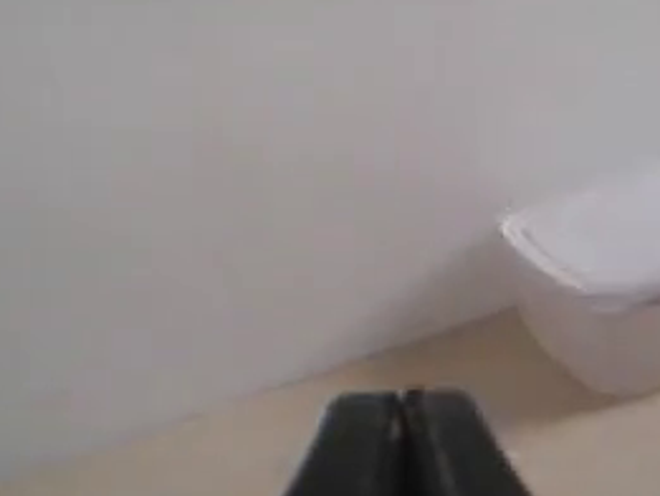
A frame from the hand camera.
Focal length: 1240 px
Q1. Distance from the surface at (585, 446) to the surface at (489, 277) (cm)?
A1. 15.7

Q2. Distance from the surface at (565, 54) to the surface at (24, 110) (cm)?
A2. 30.1

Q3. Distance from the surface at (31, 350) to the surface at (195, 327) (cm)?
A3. 8.9

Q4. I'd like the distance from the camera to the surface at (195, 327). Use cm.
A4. 71.2

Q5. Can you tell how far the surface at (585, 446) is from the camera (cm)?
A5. 61.8

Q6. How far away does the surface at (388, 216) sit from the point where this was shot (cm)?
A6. 71.7

